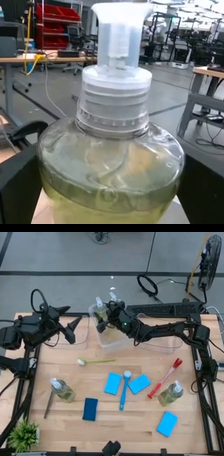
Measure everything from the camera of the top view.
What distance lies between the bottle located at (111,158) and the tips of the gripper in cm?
My estimate: 2.9 cm.
